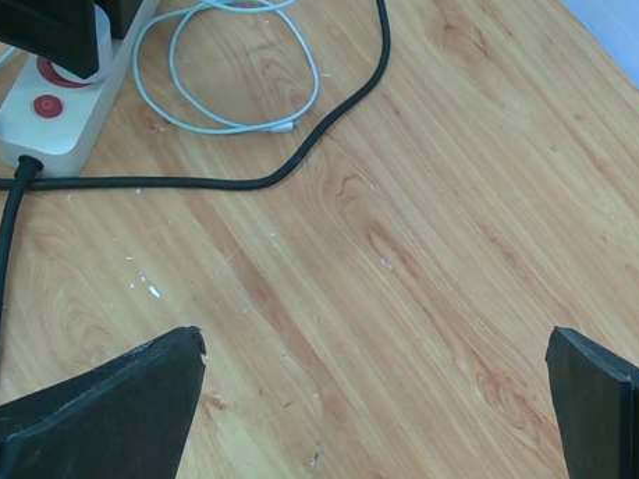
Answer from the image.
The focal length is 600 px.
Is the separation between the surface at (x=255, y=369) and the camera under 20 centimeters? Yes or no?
no
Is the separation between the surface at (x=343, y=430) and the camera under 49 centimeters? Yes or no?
yes
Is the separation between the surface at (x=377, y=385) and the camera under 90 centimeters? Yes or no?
yes
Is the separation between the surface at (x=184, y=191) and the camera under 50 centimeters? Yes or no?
yes
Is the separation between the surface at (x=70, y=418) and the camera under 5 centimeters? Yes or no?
no
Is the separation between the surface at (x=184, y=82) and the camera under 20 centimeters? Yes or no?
no
